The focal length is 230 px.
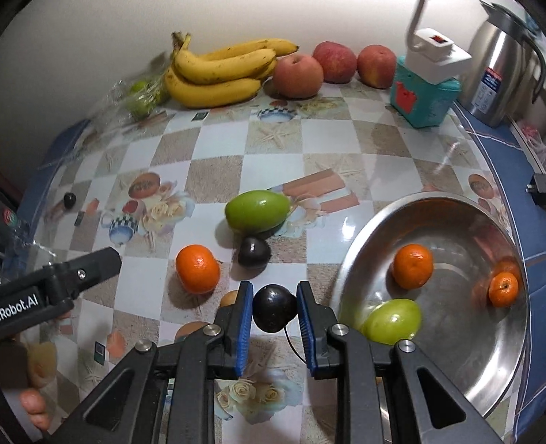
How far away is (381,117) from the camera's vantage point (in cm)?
26.1

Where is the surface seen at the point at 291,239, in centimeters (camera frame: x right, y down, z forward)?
(1.7, 1.6, 20.0)

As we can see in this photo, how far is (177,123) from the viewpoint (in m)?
0.295

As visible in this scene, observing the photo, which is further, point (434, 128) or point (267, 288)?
point (434, 128)

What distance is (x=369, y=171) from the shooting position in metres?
0.220

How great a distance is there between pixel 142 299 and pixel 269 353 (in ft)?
0.443

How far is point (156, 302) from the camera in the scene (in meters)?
0.185

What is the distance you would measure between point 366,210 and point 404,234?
44mm

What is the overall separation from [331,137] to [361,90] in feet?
0.473

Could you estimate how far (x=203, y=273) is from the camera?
16.1 centimetres

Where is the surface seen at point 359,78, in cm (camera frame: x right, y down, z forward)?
(15.4, -25.9, 32.0)

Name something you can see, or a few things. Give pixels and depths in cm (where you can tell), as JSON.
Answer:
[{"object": "small tan fruit", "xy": [229, 299]}, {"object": "steel bowl", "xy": [455, 363]}, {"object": "green mango", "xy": [257, 211], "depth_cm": 18.1}, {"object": "steel kettle", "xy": [503, 52]}, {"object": "teal box", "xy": [424, 96], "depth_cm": 20.1}, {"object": "dark plum", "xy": [273, 308], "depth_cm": 11.1}]

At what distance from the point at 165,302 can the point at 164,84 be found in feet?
1.130

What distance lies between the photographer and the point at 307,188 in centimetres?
22.0

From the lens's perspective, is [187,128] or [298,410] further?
[187,128]

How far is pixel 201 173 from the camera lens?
24.5cm

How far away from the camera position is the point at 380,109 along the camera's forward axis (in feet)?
0.884

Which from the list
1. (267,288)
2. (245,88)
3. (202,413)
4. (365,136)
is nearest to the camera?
(202,413)
